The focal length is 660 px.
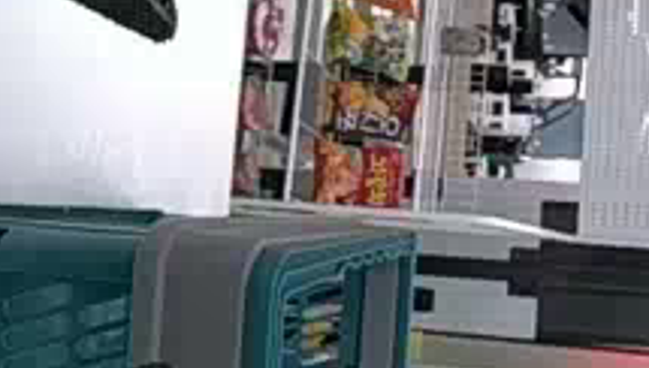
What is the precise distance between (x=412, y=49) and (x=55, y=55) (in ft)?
4.043

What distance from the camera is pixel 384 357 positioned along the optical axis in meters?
0.535

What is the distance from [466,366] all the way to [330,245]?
2.040m

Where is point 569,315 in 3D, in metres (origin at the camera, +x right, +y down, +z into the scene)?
(0.580, 0.313, 1.476)

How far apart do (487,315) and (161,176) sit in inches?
70.15

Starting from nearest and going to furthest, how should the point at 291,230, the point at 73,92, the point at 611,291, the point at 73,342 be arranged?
the point at 73,342 < the point at 291,230 < the point at 73,92 < the point at 611,291

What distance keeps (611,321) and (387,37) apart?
867mm

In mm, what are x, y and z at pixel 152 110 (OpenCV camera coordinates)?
(-146, -64, 604)

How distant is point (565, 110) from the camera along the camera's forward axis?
804.9cm

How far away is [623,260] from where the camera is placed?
4.543ft

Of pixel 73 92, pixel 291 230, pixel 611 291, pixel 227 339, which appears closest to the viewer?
pixel 227 339

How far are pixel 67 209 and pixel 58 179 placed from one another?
0.086ft

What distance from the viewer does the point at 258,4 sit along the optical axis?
1.607 meters

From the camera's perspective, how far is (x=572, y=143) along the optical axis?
26.384 feet

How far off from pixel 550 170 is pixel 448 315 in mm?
6339

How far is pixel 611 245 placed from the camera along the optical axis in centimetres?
141.7

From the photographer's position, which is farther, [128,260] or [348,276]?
[348,276]

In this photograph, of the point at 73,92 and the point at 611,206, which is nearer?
the point at 73,92

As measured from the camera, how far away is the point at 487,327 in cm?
219.4

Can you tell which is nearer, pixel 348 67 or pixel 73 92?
pixel 73 92

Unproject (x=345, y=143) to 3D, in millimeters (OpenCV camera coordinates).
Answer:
(57, -98, 1592)

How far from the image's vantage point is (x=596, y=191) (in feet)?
4.737

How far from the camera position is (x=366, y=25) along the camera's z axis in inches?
62.36
